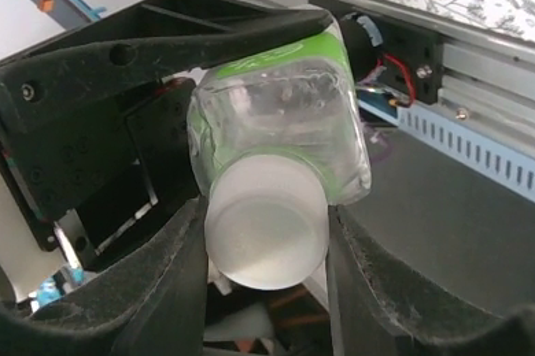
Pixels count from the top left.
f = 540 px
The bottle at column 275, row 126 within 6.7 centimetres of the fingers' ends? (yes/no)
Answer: Yes.
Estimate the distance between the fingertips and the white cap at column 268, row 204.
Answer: 2.2 centimetres.
